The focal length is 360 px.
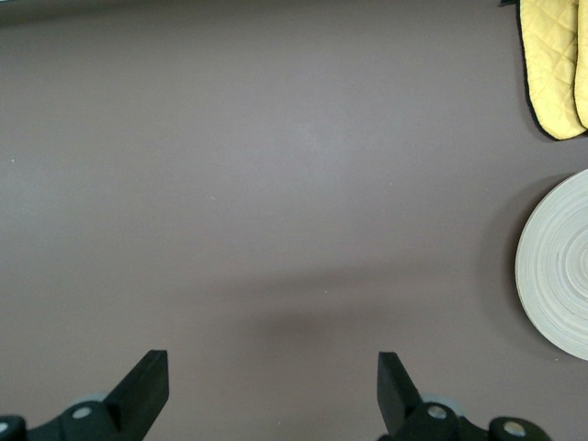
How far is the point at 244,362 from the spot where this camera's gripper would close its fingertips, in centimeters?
45.0

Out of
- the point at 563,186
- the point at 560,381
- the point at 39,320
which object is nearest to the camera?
the point at 563,186

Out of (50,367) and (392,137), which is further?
(50,367)

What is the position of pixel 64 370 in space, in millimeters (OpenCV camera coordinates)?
(-392, 247, 595)

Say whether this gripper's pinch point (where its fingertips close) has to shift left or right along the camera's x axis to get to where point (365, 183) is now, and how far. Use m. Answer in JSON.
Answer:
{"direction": "right", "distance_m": 0.115}

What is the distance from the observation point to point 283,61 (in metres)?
0.542

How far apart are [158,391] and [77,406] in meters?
0.040

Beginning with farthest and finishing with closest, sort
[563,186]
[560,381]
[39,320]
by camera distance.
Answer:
[39,320], [560,381], [563,186]

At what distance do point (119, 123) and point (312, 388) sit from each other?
525 mm

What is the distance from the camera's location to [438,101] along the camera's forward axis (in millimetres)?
535

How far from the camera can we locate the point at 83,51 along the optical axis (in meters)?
0.557

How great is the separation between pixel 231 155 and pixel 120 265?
255 millimetres

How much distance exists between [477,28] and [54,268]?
2.508 feet

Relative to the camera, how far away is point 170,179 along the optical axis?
0.563m

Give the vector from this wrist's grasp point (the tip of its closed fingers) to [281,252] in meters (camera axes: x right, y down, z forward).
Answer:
(-0.014, -0.019, 0.396)

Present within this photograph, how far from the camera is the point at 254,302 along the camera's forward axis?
569mm

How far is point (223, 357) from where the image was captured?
57.9 cm

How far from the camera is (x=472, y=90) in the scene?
0.532 meters

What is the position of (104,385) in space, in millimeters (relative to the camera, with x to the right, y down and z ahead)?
(-324, 271, 593)

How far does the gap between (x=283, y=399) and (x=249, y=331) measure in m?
0.126

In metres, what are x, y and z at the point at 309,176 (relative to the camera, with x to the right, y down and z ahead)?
(0.019, -0.074, 0.551)

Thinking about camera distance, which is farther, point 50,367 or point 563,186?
point 50,367

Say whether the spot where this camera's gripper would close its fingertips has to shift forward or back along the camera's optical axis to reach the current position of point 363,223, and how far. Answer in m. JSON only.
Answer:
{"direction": "forward", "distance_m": 0.388}

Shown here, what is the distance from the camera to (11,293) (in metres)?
0.591

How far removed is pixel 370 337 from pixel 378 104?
0.363m

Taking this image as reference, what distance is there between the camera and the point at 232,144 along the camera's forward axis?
1.818 feet
